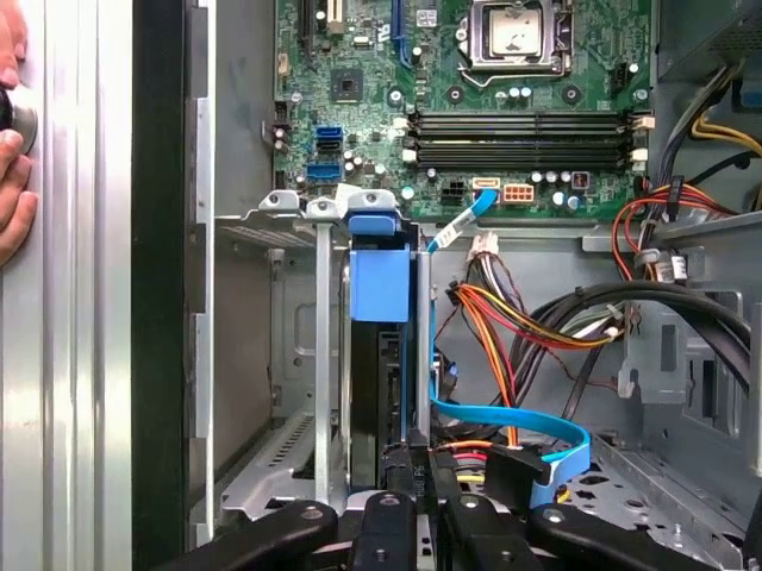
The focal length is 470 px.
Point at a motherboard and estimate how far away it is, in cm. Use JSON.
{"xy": [358, 85], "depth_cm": 31.6}
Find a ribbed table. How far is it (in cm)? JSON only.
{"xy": [70, 357], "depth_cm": 34.9}
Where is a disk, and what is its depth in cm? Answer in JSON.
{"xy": [379, 284], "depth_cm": 17.5}
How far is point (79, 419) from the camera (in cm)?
34.9
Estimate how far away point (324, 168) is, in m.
0.316
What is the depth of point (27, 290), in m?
0.349
